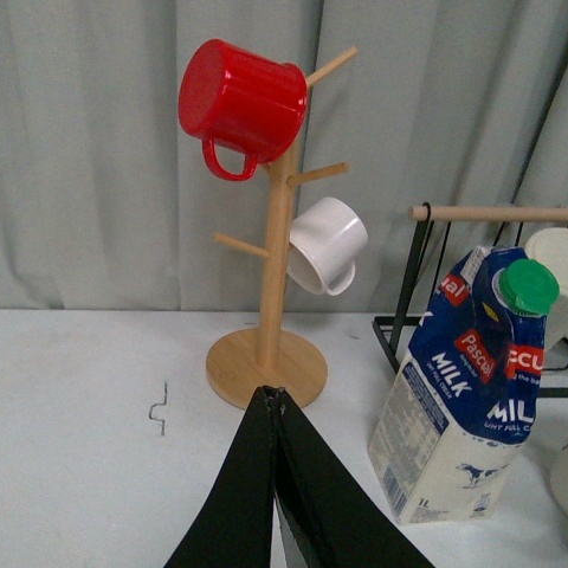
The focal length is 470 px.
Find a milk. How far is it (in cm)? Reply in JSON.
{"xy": [464, 391], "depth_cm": 30.4}
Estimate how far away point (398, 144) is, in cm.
45.8
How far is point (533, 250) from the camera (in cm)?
40.2
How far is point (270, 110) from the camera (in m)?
0.31
